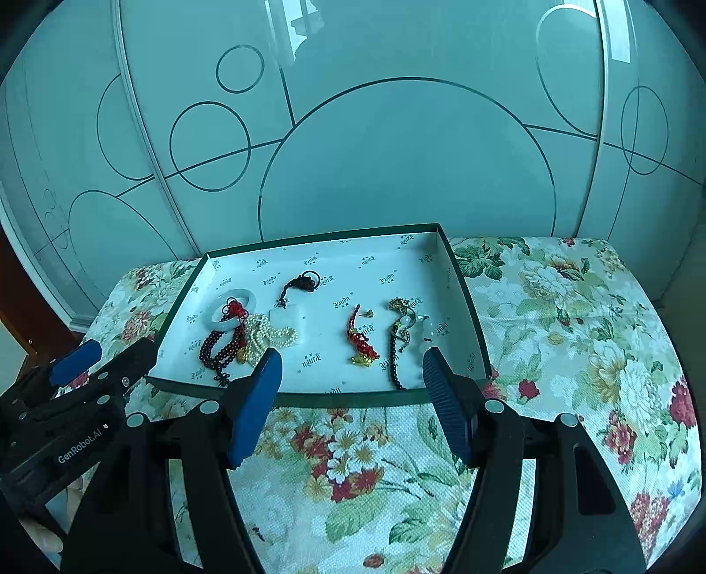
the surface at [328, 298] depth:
0.304 m.
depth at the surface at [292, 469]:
0.174 m.
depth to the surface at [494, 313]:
0.255 m.
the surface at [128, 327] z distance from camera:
0.321 m.
